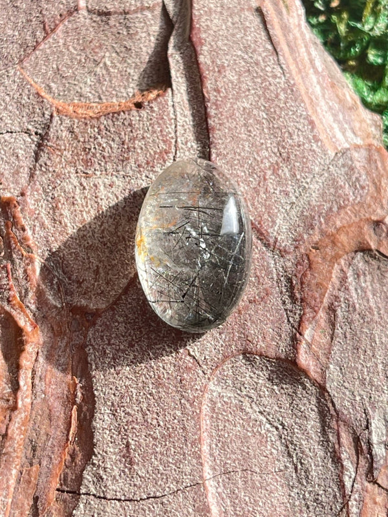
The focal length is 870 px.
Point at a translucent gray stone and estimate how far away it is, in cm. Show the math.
Position in the image: (193, 245)
Opposite edges: (192, 160), (193, 331)
Size in the image = √((193 - 192)² + (331 - 160)²) = 171 px
Physical size ≈ 2.3 cm
Depth = focal length · physical size / size in the image = 870 · 2.3 / 171 = 11.7 cm
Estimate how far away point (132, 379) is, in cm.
12.3
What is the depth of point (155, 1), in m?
0.134
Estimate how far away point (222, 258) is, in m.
0.116
